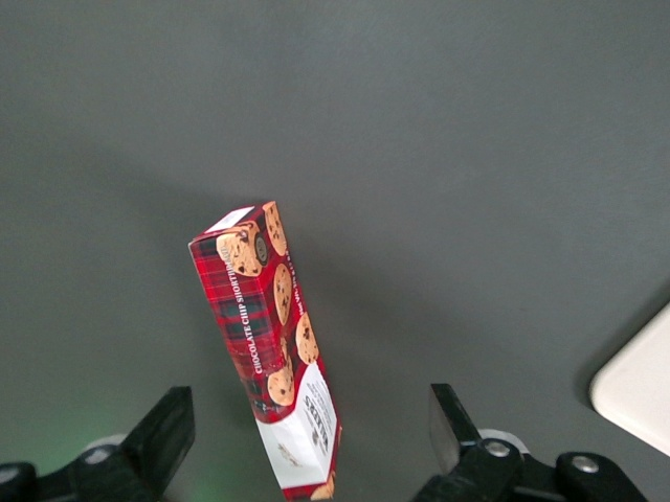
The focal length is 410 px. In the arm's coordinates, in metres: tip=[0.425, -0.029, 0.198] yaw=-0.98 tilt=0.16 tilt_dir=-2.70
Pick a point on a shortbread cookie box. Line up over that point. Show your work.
Shortbread cookie box: at (243, 261)
Where the gripper would land: (327, 245)
Error right in the picture ~ -0.050 m
Error up in the picture ~ 0.015 m (as if seen from straight overhead; perspective puts the point's pixel below the landing spot)
Picture right, in the arm's axes = (cos(yaw), sin(yaw)) = (cos(-0.98), sin(-0.98)) = (0.557, -0.830)
Picture up, in the arm's axes = (-sin(yaw), cos(yaw)) = (0.830, 0.557)
Move = error right * picture right + error up * picture up = -0.050 * (0.557, -0.830) + 0.015 * (0.830, 0.557) = (-0.015, 0.050) m
Target = tip + move = (0.425, -0.029) + (-0.015, 0.050) = (0.410, 0.021) m
Distance to move = sqrt((-0.015)**2 + 0.050**2) = 0.052 m
Already lined up (within 0.02 m)? 0.052 >= 0.02, so no
